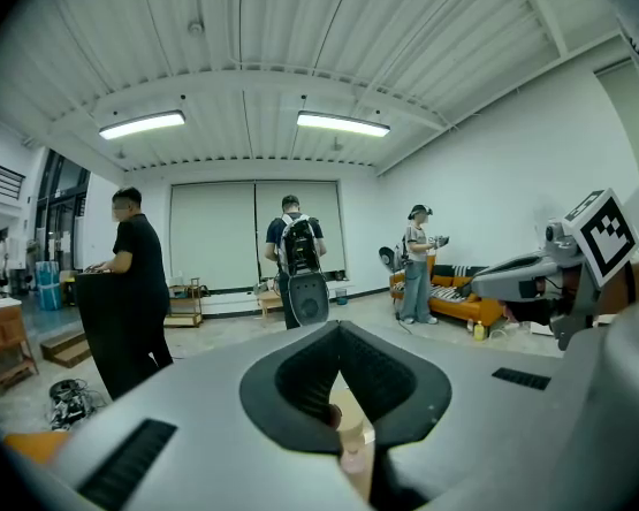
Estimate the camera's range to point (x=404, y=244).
2.08m
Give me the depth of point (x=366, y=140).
2.77m
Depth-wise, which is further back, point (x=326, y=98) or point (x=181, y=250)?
point (x=181, y=250)
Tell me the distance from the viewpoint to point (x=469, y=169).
1.84m
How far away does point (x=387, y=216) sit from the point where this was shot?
3.92m
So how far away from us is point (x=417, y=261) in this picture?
1.99m
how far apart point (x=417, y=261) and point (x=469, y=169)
1.67m
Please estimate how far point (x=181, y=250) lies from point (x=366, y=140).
4.25m
